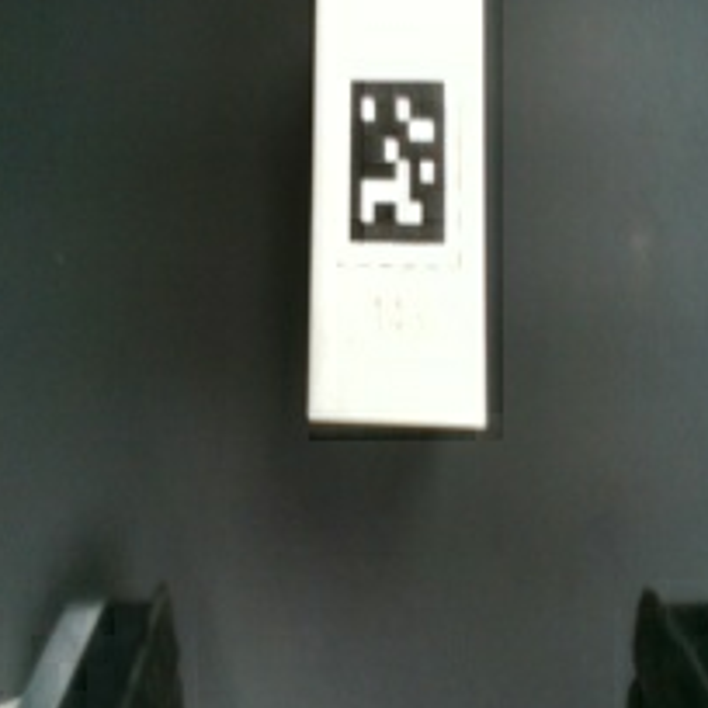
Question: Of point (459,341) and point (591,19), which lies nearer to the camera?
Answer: point (459,341)

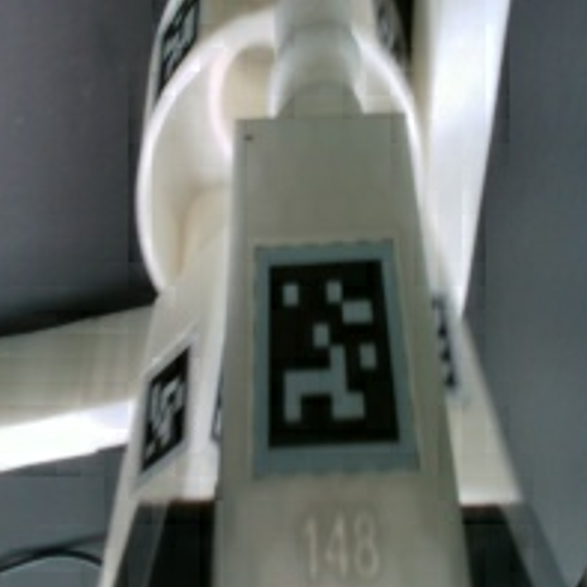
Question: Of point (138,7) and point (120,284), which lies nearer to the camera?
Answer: point (138,7)

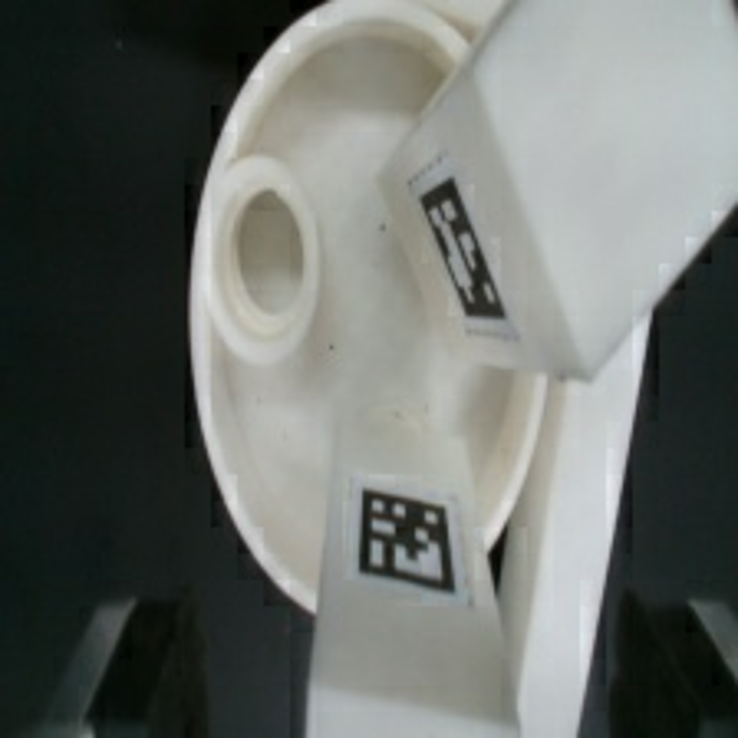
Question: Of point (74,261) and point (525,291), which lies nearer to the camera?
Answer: point (525,291)

